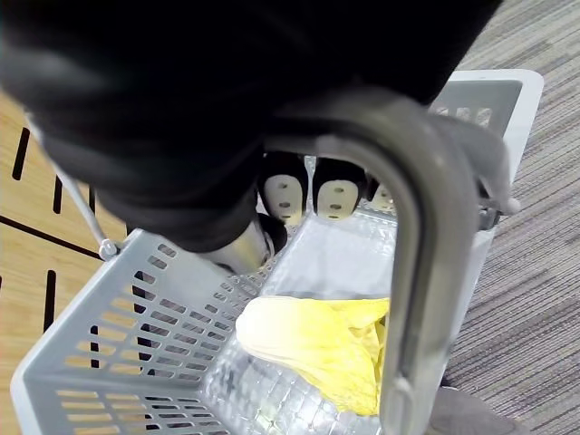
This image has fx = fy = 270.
(1) Looking at this photo, what's the depth of point (323, 210)?
A: 107 mm
B: 354 mm
C: 195 mm
Solution: A: 107 mm
(2) Is point (43, 62) farther from the camera than point (429, 319)?
A: No
B: Yes
Solution: A: No
(3) Based on this photo, what's the distance between point (43, 62) and point (529, 106)?
A: 255 mm
B: 143 mm
Solution: A: 255 mm
(4) Say whether point (181, 224) sits closer to the lens than point (169, 355) does.
A: No
B: Yes
Solution: B: Yes
(5) Of point (529, 106) and point (85, 314), which one is farther from the camera?
A: point (529, 106)
B: point (85, 314)
Solution: B: point (85, 314)
(6) how far between point (429, 319) and point (85, 314)
A: 1877 mm
B: 1002 mm
C: 285 mm
D: 534 mm
Solution: C: 285 mm
